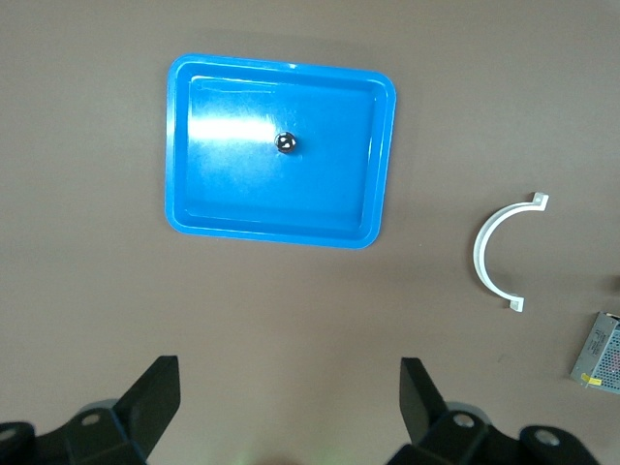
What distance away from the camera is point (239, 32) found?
55.2cm

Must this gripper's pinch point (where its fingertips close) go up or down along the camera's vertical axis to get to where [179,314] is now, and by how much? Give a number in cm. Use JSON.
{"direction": "down", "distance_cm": 7.0}

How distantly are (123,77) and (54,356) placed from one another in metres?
0.48

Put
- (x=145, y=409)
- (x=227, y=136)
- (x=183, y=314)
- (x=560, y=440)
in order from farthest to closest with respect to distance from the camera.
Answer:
(x=183, y=314)
(x=227, y=136)
(x=145, y=409)
(x=560, y=440)

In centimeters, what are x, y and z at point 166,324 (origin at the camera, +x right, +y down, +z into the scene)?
(-25.1, 14.9, 63.9)

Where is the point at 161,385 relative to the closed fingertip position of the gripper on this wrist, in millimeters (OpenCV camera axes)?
(-44, -9, -31)

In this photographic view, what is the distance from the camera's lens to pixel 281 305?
63.7cm

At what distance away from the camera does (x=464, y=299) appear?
0.64 meters

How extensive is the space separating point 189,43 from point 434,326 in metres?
0.60

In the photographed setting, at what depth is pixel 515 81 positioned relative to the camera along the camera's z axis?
1.881 ft

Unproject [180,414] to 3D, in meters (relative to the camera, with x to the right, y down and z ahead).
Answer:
(-0.239, 0.321, 0.674)

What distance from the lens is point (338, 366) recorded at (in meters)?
0.66

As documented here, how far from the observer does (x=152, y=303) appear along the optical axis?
0.63 m

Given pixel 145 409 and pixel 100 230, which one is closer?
pixel 145 409

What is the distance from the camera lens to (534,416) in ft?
2.26

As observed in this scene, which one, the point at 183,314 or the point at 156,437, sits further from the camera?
the point at 183,314

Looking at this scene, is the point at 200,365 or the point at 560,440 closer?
the point at 560,440

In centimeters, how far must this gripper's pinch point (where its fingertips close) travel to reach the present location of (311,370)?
52.7

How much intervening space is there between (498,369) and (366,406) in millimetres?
246

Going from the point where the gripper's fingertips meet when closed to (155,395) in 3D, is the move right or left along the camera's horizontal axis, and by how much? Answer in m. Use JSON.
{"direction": "left", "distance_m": 0.044}

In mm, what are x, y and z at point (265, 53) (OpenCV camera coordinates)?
(-70, -273, 558)

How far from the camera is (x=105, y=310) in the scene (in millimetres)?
632

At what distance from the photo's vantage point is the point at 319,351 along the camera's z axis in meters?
0.66

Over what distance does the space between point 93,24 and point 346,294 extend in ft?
1.85

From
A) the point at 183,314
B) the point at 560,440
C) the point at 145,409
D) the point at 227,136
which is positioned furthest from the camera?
the point at 183,314

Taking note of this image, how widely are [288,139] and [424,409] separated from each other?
1.559ft

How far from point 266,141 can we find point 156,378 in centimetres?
49.4
